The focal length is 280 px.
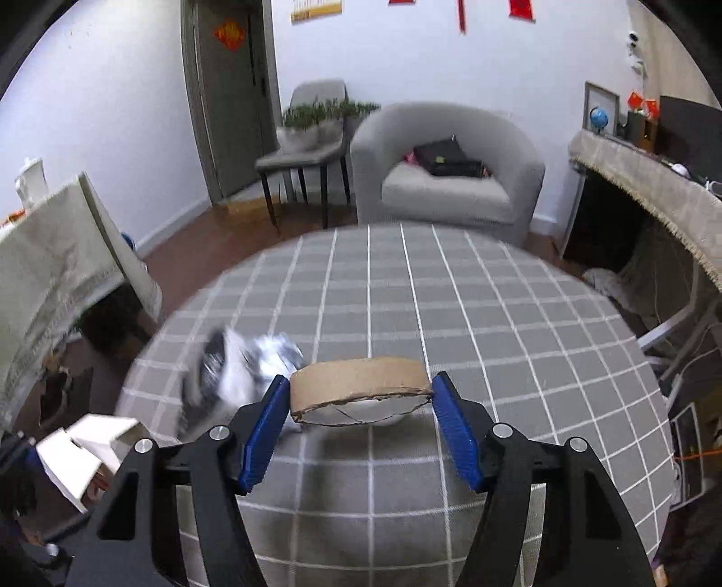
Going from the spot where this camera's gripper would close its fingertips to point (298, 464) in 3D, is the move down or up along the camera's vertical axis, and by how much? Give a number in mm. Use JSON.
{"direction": "down", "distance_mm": 57}

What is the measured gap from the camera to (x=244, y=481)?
0.060m

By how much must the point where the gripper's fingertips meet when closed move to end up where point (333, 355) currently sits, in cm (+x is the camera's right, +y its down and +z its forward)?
(-2.1, 0.1, 7.2)

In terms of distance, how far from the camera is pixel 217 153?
73.96 inches

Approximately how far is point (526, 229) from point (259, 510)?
109.9 cm

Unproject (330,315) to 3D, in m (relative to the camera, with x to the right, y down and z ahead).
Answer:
(-0.025, 0.009, 0.232)

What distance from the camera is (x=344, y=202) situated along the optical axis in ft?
5.595

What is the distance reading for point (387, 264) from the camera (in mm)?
283

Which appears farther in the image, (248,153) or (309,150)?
(248,153)

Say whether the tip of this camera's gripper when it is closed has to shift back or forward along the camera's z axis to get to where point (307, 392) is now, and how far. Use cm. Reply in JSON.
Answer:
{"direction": "back", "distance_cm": 2.3}

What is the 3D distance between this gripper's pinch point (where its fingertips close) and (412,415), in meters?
0.056

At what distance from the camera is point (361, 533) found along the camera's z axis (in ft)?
0.356

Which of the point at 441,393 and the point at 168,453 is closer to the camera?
the point at 168,453

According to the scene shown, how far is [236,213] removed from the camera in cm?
161.6

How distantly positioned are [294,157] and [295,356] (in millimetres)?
1280

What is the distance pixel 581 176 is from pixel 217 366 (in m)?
1.505

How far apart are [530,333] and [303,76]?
1.763 metres

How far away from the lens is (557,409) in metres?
0.148

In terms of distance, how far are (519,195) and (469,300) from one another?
2.677 ft

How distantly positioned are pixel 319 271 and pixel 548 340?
22.8cm

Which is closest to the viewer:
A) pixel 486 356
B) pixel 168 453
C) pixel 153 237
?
pixel 168 453

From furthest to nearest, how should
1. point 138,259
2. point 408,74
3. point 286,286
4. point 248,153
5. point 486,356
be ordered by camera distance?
point 248,153, point 408,74, point 138,259, point 286,286, point 486,356

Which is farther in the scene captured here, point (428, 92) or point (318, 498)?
point (428, 92)

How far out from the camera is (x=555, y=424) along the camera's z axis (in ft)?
0.460

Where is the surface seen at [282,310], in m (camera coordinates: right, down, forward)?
(-0.069, 0.005, 0.239)

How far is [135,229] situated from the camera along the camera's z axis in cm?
141.4

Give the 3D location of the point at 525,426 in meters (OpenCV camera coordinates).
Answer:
(0.107, 0.079, 0.144)
